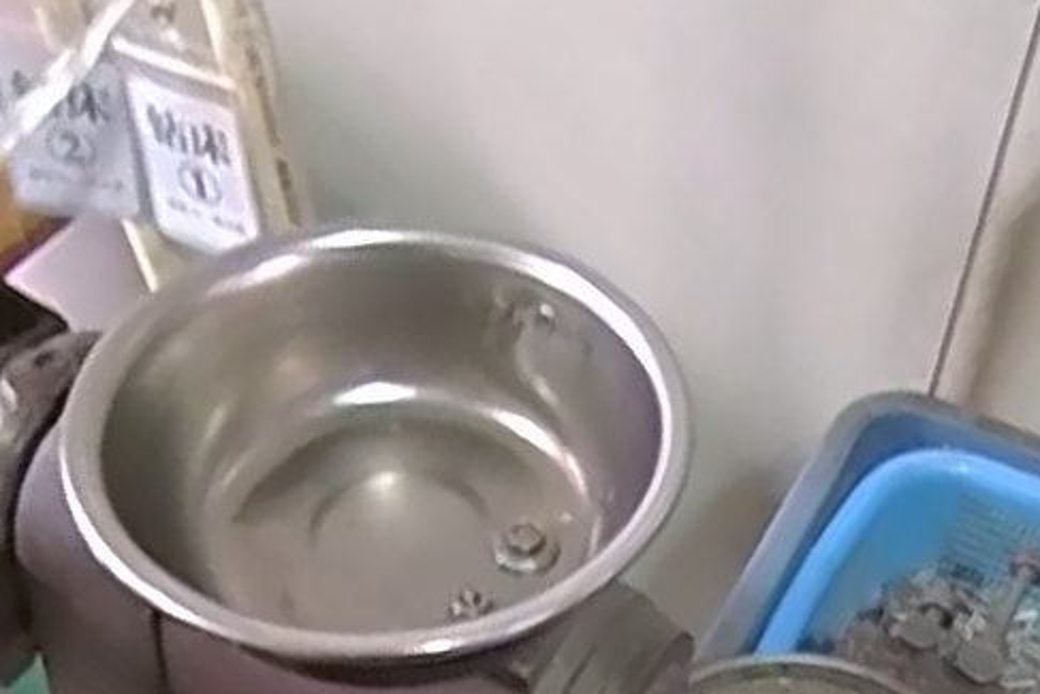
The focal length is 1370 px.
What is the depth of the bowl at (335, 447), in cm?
43.6
